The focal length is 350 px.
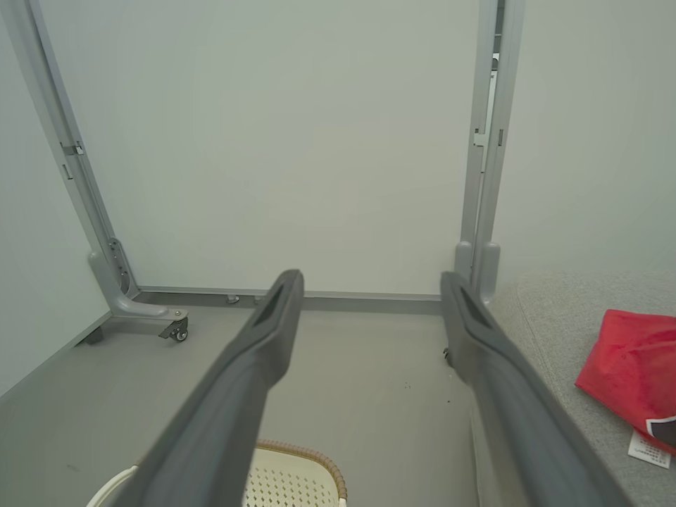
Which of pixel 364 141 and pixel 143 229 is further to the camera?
pixel 143 229

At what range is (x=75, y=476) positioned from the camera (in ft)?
2.038

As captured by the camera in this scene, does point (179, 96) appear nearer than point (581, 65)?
No

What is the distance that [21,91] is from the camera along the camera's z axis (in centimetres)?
69.9

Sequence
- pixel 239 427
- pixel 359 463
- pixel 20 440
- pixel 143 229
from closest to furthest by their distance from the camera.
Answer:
pixel 239 427 → pixel 359 463 → pixel 20 440 → pixel 143 229

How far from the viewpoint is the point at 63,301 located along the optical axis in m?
0.810

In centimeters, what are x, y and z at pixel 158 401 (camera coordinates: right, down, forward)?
(-39.1, 32.3, 76.2)

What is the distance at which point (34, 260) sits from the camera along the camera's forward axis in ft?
2.442

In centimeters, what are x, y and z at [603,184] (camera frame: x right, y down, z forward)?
(58.1, -15.1, 70.7)

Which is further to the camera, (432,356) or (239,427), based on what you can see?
(432,356)

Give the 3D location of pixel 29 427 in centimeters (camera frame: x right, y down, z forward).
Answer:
(-64.9, 36.8, 72.9)

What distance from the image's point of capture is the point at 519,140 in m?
0.709

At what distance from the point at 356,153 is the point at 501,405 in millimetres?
767

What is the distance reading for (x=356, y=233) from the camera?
0.870 m

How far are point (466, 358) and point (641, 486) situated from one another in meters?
0.256

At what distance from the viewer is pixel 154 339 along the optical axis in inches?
37.84

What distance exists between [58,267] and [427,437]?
0.874 metres

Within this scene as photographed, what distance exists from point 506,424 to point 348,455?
25.08 inches

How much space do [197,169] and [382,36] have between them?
528 millimetres

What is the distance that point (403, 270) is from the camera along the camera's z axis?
89.1 centimetres

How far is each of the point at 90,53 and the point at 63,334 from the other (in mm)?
651

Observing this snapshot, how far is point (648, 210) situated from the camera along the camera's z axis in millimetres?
707

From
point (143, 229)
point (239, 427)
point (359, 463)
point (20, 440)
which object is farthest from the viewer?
point (143, 229)
